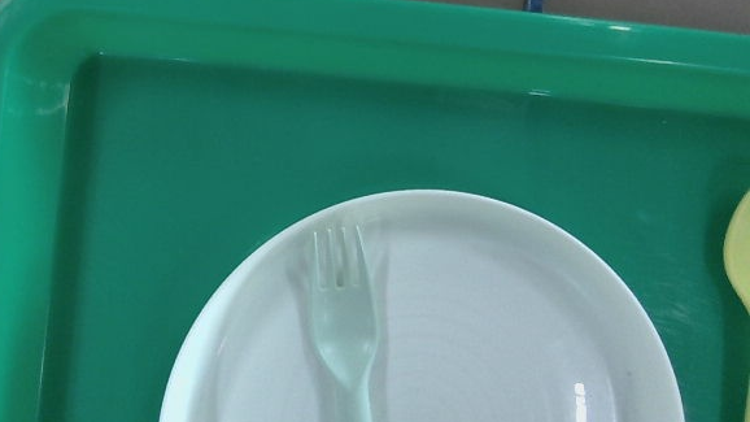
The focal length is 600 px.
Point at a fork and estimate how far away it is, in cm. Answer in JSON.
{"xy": [344, 320], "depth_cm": 22.5}
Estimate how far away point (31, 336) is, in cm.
22.2
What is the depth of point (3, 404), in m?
0.21
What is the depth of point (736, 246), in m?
0.23
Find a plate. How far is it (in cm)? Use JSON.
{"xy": [518, 346], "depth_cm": 22.7}
